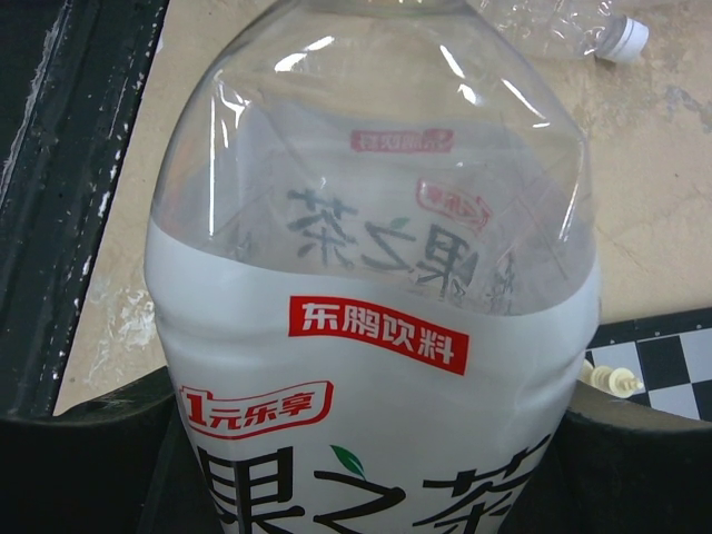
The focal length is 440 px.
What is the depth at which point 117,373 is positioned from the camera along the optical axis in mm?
284

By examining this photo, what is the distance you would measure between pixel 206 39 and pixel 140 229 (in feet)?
0.497

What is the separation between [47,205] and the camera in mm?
289

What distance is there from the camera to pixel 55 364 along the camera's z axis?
0.278 m

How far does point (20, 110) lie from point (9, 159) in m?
0.036

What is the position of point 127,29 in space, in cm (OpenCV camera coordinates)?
(-17.3, -17.8, 31.4)

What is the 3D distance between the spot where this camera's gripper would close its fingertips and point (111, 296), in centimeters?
22.0

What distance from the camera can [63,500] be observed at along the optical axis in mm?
30

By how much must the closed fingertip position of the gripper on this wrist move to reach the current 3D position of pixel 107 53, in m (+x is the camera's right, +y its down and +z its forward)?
(-0.183, -0.175, 0.160)

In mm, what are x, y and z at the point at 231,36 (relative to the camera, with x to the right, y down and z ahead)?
(-100, -179, 327)

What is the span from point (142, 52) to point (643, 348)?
16.57 inches

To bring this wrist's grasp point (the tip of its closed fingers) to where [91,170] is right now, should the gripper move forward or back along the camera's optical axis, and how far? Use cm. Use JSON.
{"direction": "forward", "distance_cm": 14.8}

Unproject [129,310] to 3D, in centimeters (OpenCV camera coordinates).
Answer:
(-15.7, 2.5, 29.1)

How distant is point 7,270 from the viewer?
0.917 ft

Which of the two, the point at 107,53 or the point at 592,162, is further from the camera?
the point at 592,162

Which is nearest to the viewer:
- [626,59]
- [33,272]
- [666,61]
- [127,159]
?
[33,272]

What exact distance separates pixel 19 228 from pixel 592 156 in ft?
1.388

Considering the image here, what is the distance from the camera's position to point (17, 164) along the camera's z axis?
289mm

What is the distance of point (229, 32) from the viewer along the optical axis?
0.327m

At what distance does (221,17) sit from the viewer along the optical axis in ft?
1.078

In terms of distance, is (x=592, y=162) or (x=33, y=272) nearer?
(x=33, y=272)

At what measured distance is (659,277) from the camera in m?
0.345

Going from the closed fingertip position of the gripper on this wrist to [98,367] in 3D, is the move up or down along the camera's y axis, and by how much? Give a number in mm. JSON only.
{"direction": "down", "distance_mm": 44}

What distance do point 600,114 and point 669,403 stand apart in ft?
0.761

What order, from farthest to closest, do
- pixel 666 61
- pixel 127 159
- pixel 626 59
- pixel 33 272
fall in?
1. pixel 666 61
2. pixel 626 59
3. pixel 127 159
4. pixel 33 272

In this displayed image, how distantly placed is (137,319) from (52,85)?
0.572 ft

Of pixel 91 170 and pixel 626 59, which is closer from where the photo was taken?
pixel 91 170
